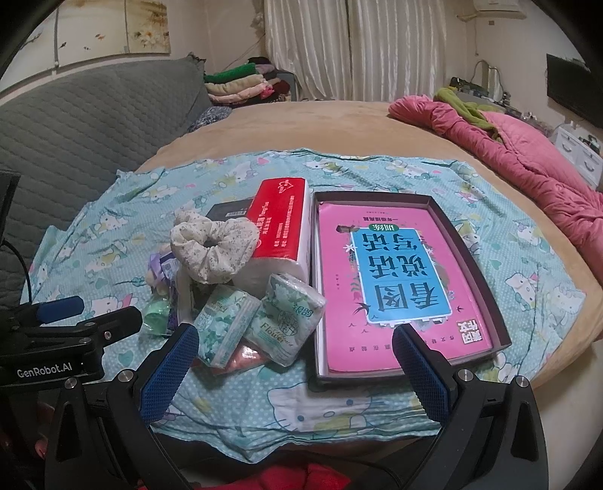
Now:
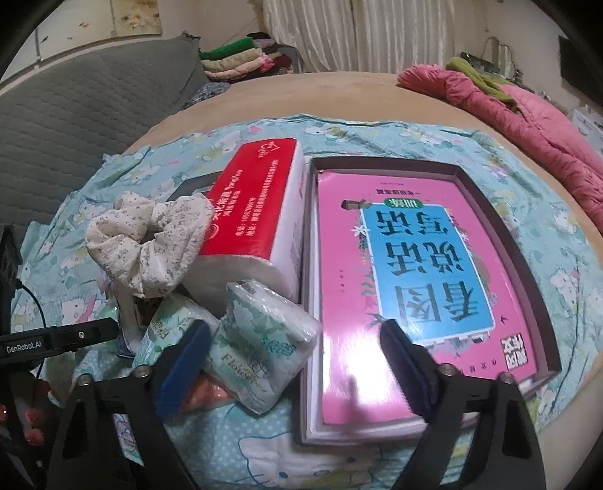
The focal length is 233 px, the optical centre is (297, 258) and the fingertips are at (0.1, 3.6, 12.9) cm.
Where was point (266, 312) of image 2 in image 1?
[296, 289]
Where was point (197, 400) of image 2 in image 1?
[237, 362]
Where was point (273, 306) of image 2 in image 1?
[300, 286]
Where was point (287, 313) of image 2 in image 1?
[308, 290]
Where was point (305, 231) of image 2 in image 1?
[311, 247]
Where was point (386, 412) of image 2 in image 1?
[371, 364]
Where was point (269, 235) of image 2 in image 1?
[294, 246]
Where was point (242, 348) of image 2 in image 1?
[276, 317]
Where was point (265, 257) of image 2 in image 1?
[294, 259]
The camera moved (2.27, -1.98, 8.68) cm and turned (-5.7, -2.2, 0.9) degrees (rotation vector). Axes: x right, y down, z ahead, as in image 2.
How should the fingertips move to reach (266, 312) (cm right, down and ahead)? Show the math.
In image 1: (296, 289)
Lens distortion: small
With the camera's turn undone = (296, 289) rotated by (5.7, 2.2, -0.9) degrees = (305, 266)
Disparity in y = 266 - 312 = -46 px
Pixels from centre = 266 - 258 = 8 px
Depth = (focal length · move down - pixels from centre · move ahead) / disparity = (233 · (-1.98) - 8 · 8.68) / (-46) = (-461.34 - 69.44) / (-46) = -530.78 / (-46) = 11.5 cm
Right of the camera = (x - centre x) · depth / focal length = (266 - 297) · 11.5 / 233 = -1.5 cm
Down from the camera = (y - centre y) · depth / focal length = (312 - 258) · 11.5 / 233 = 2.7 cm
Offset = (right, down, depth) - fingertips = (-1.5, 2.7, 11.5) - (0.1, 3.6, 12.9) = (-1.6, -0.9, -1.4) cm
Between the fingers? maybe
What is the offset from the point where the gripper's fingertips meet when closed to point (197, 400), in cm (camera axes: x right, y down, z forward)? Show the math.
In image 1: (237, 362)
Lens distortion: too large to triangulate
Depth ≈ 13.2 cm
Right of the camera ≈ -7.1 cm
Down from the camera ≈ 10.1 cm
Offset = (right, down, depth) - fingertips = (-7.1, 10.1, 13.2) - (0.1, 3.6, 12.9) = (-7.2, 6.5, 0.3) cm
Between the fingers? no
